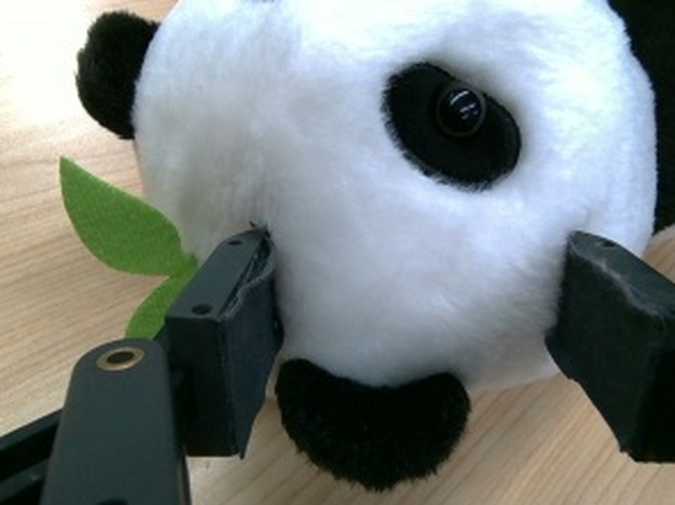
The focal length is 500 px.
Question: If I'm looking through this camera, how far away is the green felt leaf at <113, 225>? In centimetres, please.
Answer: Around 13.2 centimetres.

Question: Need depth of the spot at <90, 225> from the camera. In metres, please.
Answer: Its depth is about 0.133 metres.

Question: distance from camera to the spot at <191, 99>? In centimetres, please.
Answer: Around 11.8 centimetres.

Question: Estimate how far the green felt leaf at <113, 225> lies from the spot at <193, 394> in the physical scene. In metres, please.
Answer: It's about 0.076 metres.

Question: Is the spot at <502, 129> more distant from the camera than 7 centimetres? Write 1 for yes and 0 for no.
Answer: 1

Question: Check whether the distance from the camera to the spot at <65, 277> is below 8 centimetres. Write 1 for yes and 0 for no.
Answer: 0

